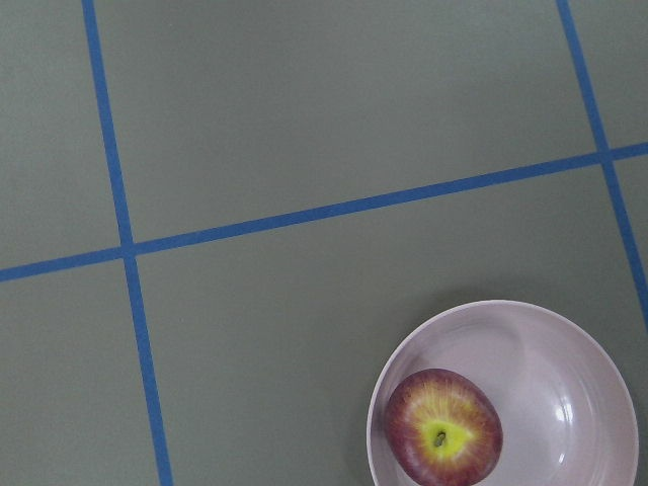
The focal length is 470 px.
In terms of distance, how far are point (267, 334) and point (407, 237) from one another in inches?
5.44

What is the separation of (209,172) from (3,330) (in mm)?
209

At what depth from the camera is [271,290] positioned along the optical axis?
38.1cm

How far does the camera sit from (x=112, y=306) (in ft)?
1.246

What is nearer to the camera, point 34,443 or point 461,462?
point 461,462

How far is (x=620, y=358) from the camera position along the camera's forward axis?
37.6cm

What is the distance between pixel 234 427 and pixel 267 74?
29.1cm

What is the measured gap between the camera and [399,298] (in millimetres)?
380

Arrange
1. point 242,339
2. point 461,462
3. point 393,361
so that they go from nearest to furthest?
1. point 461,462
2. point 393,361
3. point 242,339

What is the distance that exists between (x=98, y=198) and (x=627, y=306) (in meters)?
0.441

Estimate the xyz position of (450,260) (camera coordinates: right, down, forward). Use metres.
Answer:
(0.103, 0.013, 0.383)

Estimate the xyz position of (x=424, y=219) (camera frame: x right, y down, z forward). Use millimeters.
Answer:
(83, -21, 386)

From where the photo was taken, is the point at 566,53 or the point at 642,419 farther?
the point at 566,53

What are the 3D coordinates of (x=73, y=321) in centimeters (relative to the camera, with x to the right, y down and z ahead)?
(-20.2, 6.2, 37.8)

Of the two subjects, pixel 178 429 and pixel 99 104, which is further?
pixel 99 104

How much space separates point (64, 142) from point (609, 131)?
457 mm

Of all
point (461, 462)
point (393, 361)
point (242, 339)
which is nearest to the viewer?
point (461, 462)

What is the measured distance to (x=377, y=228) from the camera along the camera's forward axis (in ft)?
1.265

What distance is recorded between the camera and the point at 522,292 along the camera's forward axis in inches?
15.00

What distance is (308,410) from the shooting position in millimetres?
372

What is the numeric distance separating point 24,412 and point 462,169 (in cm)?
40.4

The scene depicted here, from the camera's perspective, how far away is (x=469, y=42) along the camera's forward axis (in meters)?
0.401

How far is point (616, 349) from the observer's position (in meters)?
0.377
